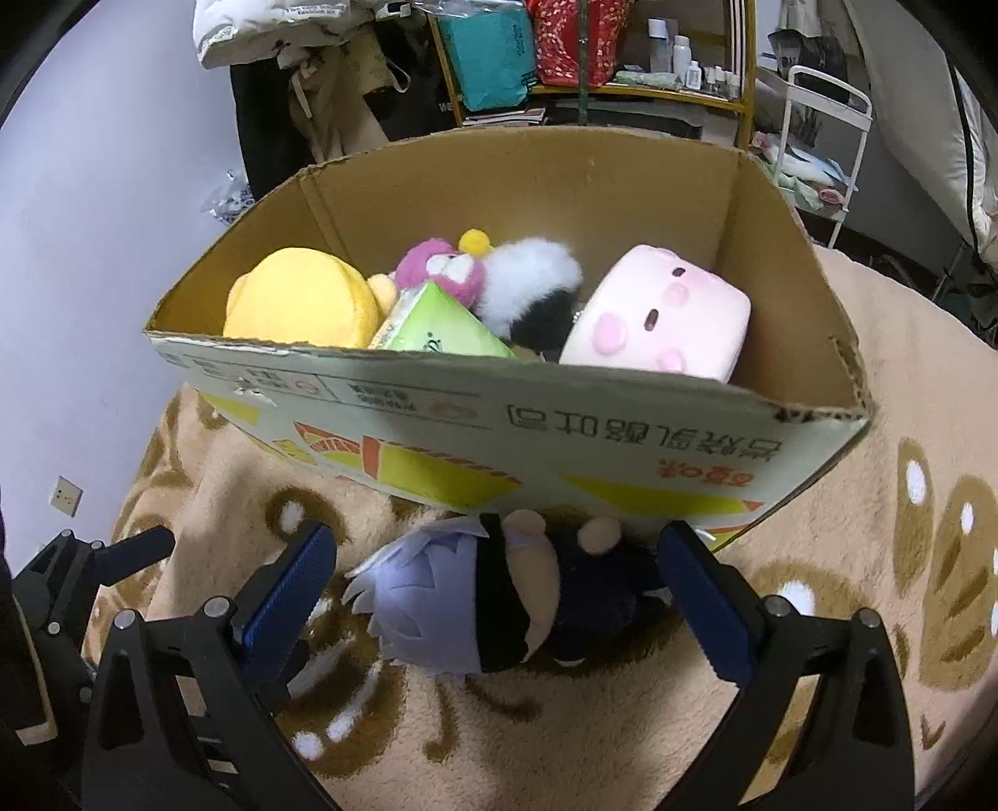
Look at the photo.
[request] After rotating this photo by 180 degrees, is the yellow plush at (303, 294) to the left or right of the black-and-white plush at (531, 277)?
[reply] Right.
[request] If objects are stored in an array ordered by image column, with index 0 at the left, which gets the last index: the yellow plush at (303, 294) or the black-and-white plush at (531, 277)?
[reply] The black-and-white plush.
